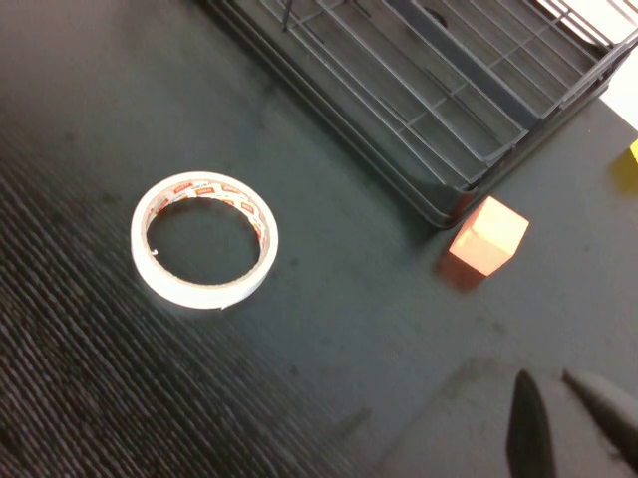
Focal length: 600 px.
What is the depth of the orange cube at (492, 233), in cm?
44.8
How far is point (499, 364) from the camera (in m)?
0.44
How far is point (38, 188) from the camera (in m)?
0.39
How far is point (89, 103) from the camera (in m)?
0.43
